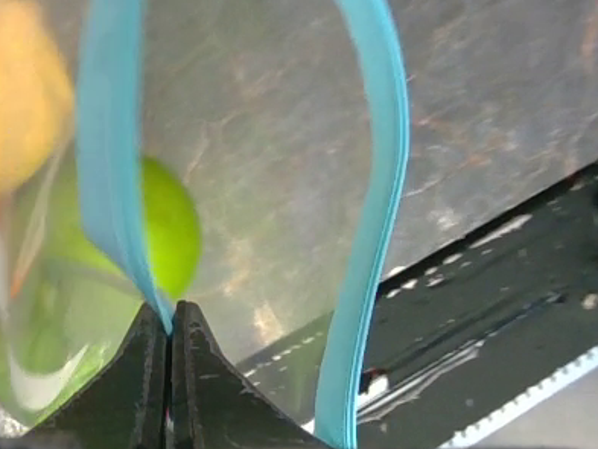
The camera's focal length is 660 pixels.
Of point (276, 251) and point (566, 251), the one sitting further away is point (566, 251).
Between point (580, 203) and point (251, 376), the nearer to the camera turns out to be point (251, 376).
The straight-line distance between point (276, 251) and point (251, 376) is three inches.
